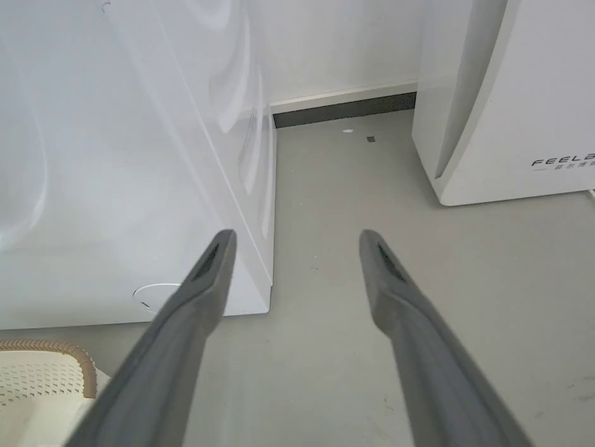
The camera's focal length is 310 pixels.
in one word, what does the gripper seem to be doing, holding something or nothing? nothing
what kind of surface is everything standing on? a plain grey floor
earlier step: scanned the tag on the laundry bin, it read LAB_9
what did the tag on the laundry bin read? the tag read LAB_9.
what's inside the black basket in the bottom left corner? the basket is cream, not black
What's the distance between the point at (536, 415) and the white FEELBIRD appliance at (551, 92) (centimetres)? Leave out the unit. 38.7
